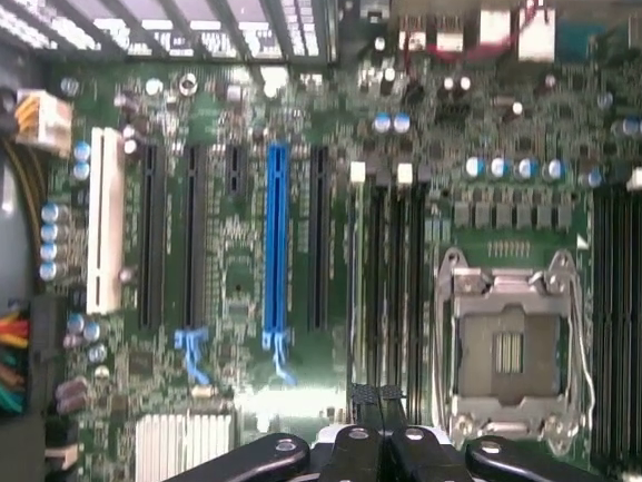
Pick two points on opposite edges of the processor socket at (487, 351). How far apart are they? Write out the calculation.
Physical span ~ 7.5 cm
Edge pixels: (435, 350), (582, 353)
Apparent span = sqrt((582 - 435)**2 + (353 - 350)**2) = 147 px
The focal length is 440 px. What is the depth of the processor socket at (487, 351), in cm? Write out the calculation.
Depth = focal length * physical span / apparent span = 440 * 7.5 / 147 = 22.4 cm
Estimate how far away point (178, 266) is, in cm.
21.6
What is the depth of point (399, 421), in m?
0.115
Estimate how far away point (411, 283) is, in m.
0.218
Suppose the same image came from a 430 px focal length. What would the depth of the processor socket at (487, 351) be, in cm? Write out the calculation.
Depth = focal length * physical span / apparent span = 430 * 7.5 / 147 = 21.9 cm
